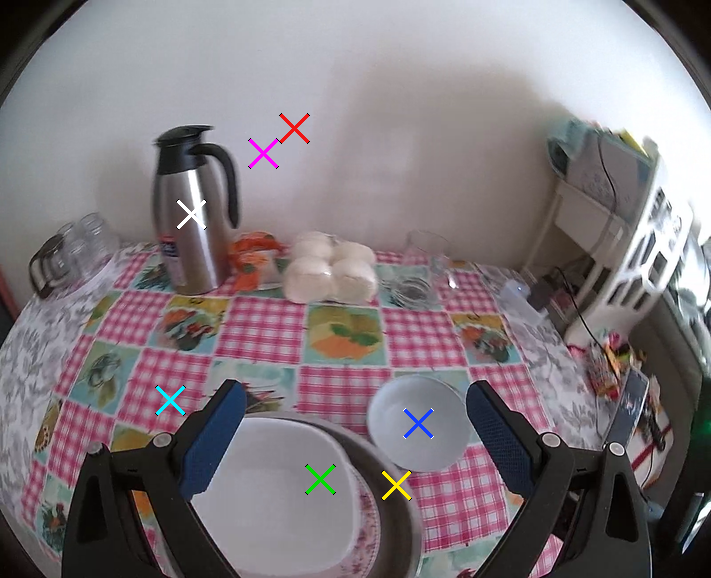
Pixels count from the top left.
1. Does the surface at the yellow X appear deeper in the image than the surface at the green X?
yep
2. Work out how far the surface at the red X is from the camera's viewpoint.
43.1 centimeters
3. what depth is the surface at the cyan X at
27.5 centimeters
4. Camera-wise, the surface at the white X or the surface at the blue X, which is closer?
the surface at the blue X
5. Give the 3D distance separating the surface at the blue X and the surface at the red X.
52.5 centimeters
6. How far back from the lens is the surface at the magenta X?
45.8 centimeters
